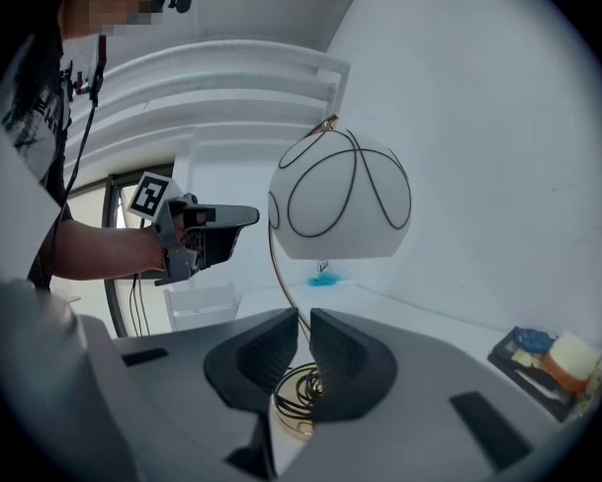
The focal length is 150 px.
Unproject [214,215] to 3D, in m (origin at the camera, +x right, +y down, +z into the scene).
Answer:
(-0.122, -0.035, 0.190)

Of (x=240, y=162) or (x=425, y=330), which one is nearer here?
(x=425, y=330)

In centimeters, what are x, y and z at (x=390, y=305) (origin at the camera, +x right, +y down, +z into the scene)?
(33.4, 24.2, 48.1)

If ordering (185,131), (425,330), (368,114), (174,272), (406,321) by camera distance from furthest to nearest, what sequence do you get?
(185,131)
(368,114)
(406,321)
(425,330)
(174,272)

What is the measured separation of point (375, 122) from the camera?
503mm

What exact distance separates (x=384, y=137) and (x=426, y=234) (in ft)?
1.353

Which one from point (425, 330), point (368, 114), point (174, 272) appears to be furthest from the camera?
point (368, 114)

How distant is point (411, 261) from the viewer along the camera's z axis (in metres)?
0.456

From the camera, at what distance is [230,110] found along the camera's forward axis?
0.775 m

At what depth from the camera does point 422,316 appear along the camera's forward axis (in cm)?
36.3

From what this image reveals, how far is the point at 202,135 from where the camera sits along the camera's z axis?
2.477 ft

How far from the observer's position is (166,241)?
161 millimetres

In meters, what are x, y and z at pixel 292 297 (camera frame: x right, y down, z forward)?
(-0.043, 0.273, 0.691)

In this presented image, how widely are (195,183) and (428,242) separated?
3.840 feet

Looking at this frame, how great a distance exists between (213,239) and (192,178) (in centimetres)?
82.5

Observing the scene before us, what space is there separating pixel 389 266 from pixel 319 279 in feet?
1.401

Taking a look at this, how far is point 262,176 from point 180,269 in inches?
33.45

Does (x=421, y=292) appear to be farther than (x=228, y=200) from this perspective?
No

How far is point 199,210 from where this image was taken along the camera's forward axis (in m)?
0.184

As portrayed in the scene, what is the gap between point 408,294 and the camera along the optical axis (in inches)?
18.39

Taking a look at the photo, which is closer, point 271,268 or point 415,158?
point 415,158

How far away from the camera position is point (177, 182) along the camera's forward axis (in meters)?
0.701

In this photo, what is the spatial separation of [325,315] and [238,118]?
4.116 ft
